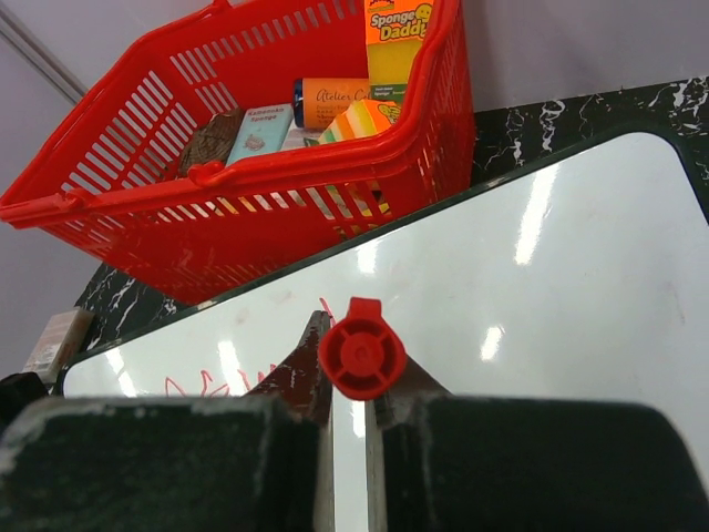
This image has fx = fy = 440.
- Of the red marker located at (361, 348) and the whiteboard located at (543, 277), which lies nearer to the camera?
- The red marker
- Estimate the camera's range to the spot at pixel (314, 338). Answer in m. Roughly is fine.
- 0.12 metres
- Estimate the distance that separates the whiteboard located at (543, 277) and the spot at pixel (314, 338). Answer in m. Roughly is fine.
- 0.15 metres
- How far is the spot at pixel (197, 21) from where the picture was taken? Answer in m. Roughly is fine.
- 0.53 metres
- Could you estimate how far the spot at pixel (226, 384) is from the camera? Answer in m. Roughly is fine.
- 0.27 metres
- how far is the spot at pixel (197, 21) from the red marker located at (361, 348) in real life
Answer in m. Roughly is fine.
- 0.59 metres
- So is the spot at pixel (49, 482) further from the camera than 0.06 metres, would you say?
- No
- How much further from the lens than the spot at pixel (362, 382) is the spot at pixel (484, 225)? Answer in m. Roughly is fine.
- 0.16 metres
